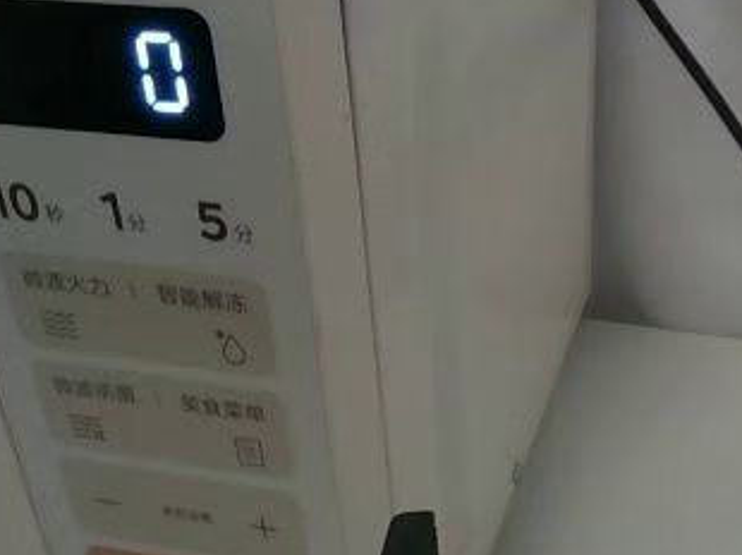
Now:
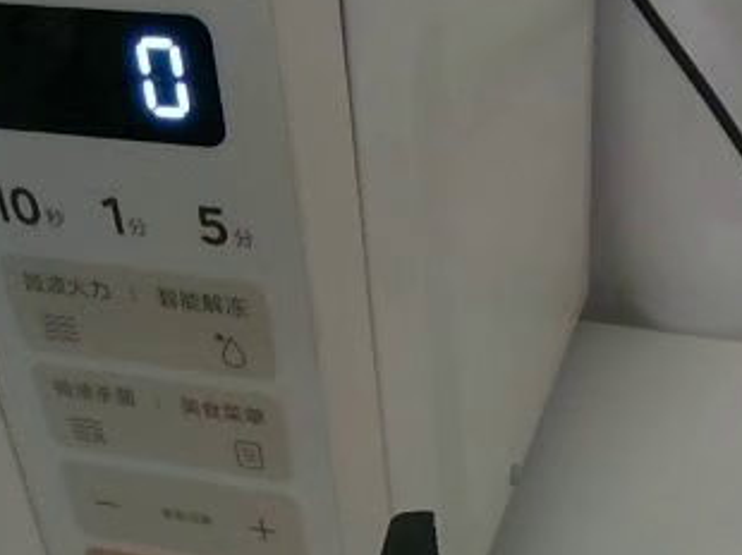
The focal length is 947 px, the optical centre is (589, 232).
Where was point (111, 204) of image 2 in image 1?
[110, 200]
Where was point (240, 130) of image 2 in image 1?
[239, 125]
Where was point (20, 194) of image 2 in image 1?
[18, 190]
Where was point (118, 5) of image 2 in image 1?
[117, 0]
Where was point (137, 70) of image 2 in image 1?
[136, 65]
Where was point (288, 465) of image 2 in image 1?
[289, 462]
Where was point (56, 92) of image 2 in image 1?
[55, 87]
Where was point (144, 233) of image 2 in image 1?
[144, 229]
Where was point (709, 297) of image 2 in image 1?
[712, 295]
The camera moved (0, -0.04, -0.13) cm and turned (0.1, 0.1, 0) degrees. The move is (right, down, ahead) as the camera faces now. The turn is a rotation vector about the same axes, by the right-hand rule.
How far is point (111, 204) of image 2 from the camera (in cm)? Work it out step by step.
Same point in image 1: (110, 200)
Lens distortion: small
Without the rotation = (110, 200) rotated by (-0.1, -0.1, 0) degrees = (108, 202)
Shift in x = 108 - 111 = -3 px, too small to triangulate
Depth ≈ 17.9 cm
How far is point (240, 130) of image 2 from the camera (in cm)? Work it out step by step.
Same point in image 1: (239, 125)
Lens distortion: small
Without the rotation = (239, 125) rotated by (-0.1, -0.1, 0) degrees = (237, 127)
Shift in x = 237 - 240 = -3 px, too small to triangulate
Depth ≈ 16.7 cm
